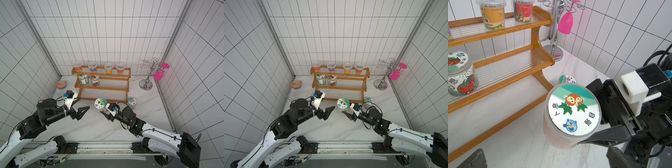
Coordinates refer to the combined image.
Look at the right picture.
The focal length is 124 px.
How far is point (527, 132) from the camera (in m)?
0.446
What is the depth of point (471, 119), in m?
0.447
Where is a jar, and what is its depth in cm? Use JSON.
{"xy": [573, 111], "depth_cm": 17.3}
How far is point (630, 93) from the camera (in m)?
0.160
